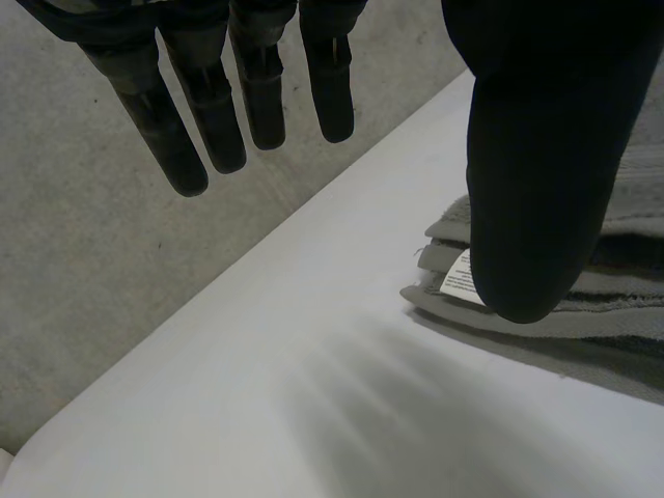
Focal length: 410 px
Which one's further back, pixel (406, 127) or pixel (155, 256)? pixel (406, 127)
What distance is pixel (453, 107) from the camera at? 68.4 cm
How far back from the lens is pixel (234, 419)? 35.9 cm
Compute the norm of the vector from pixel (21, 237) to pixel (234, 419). 44.6 cm
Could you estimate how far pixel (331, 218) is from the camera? 60.0 cm
